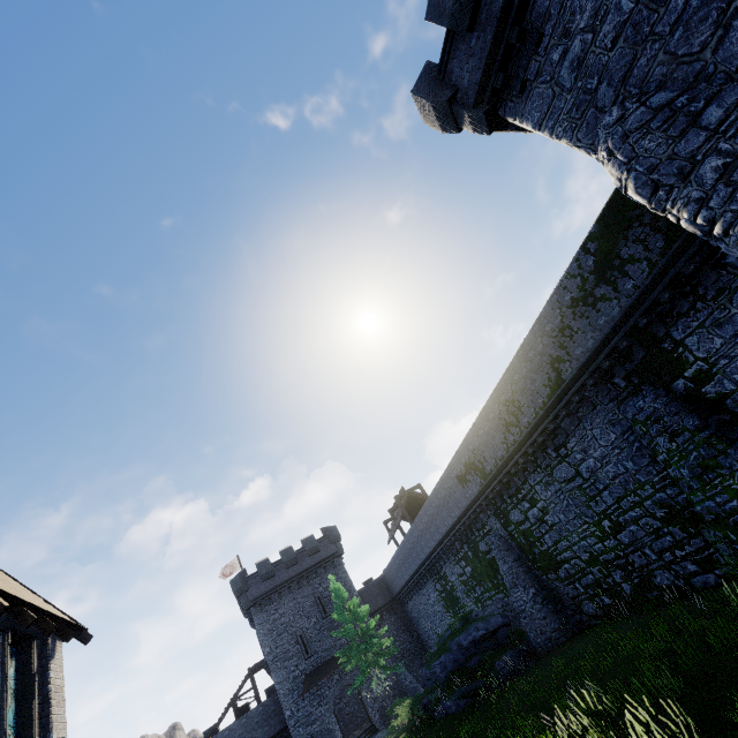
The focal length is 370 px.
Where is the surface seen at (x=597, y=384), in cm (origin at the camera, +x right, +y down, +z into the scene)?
(882, 60, 1421)

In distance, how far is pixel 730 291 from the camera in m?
10.3

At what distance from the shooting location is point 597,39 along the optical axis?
875cm

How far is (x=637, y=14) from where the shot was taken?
803cm

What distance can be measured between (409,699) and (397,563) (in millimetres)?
13990

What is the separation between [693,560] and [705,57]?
49.7ft

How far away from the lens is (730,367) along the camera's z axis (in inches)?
425

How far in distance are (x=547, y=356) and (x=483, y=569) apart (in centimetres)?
1675

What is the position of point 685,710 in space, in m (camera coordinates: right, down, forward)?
(6.40, 6.91, 7.46)

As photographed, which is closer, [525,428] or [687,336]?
[687,336]

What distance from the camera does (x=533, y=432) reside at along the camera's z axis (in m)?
17.3

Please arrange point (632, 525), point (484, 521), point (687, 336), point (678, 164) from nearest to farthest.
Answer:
1. point (678, 164)
2. point (687, 336)
3. point (632, 525)
4. point (484, 521)

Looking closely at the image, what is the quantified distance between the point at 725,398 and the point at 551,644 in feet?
49.2

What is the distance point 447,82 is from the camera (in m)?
12.1

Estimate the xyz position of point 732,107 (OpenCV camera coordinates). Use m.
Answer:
(6.90, -4.95, 7.00)

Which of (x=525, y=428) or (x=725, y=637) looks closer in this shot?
(x=725, y=637)

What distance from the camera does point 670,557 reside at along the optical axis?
13852mm

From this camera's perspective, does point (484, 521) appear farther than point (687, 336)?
Yes

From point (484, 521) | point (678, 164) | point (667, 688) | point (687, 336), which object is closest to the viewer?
point (678, 164)

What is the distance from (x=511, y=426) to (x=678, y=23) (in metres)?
14.5

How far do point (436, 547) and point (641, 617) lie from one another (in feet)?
52.3

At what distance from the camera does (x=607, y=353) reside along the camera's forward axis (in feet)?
43.7

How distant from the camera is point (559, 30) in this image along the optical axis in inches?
369
